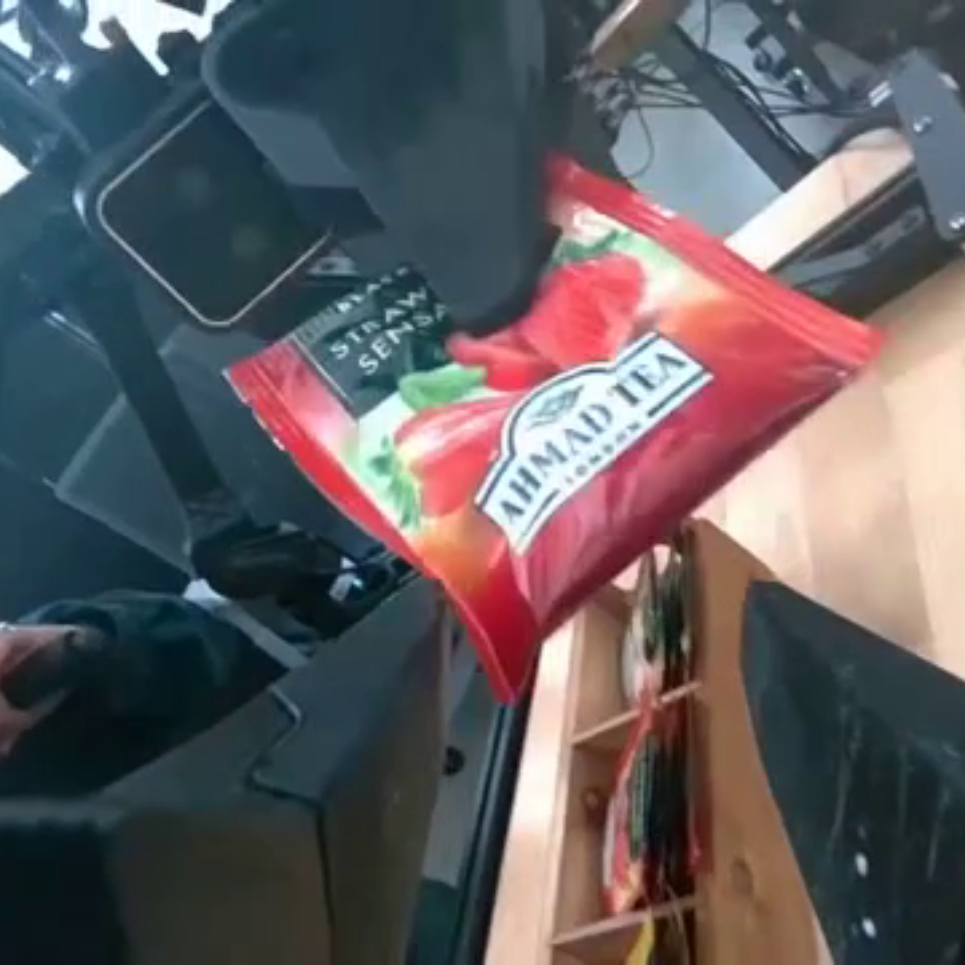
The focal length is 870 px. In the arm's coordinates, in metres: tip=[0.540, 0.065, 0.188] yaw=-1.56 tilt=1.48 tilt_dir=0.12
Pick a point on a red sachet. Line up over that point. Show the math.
Red sachet: at (572, 427)
Going straight down, the gripper lands at: (612, 628)
Gap right in the picture ≈ 0.012 m, after correcting for the viewing angle (in raw pixels, the point is left of the landing spot)
Gap up in the picture ≈ 0.016 m
Picture right, in the arm's axes = (cos(yaw), sin(yaw)) = (cos(-1.56), sin(-1.56)) = (0.011, -1.000)
Picture up, in the arm's axes = (-sin(yaw), cos(yaw)) = (1.000, 0.011)
Move = gap right · picture right + gap up · picture up = 0.012 · (0.011, -1.000) + 0.016 · (1.000, 0.011) = (0.016, -0.012) m
New position = tip + move = (0.540, 0.065) + (0.016, -0.012) = (0.556, 0.053) m
Distance to move = √(0.016² + (-0.012)²) = 0.02000 m
Lined up to begin with (within 0.02 m)? 0.02000 ≥ 0.02, so no
